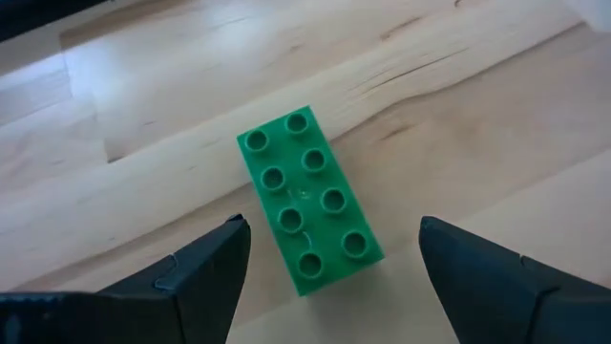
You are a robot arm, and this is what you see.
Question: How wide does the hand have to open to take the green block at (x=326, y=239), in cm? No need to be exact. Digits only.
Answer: 3

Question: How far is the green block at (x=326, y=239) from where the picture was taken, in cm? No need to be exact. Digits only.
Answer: 10

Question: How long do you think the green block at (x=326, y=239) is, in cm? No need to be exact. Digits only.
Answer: 6

